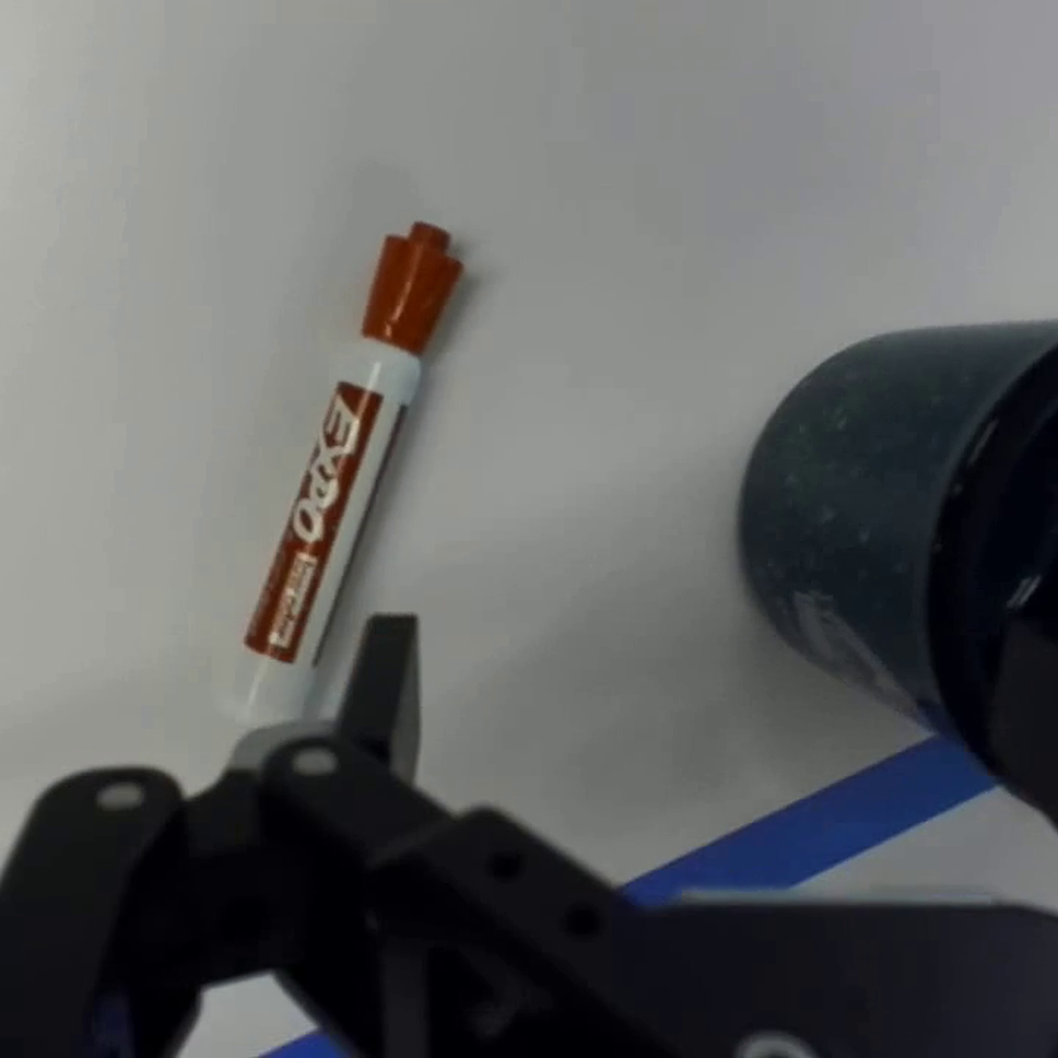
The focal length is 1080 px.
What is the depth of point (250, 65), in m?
0.239
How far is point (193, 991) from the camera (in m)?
0.115
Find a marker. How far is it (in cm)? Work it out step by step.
Location: (379, 362)
Opposite edges: (307, 463), (377, 487)
Span in the image = sqrt((377 - 307)^2 + (487 - 463)^2) = 74 px
Actual span: about 1.6 cm
Distance from the camera = focal length * actual span / span in the image = 1080 * 1.6 / 74 = 23.4 cm
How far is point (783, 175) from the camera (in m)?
0.272
